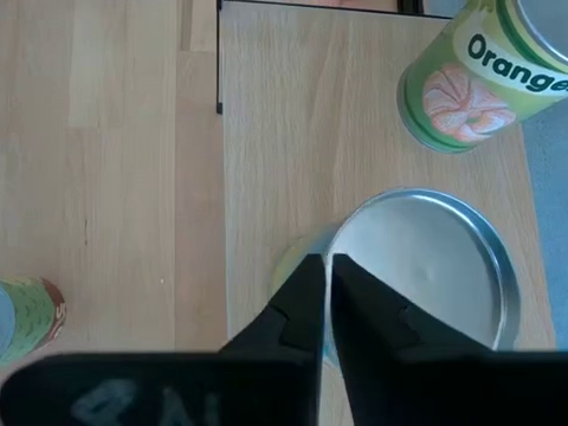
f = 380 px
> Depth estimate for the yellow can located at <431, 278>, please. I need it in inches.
5.7 in
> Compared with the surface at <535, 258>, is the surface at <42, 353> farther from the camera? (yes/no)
Yes
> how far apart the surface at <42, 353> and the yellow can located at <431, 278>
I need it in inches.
12.3 in
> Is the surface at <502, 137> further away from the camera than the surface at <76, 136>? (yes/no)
No
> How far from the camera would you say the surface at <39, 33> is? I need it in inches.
14.0 in
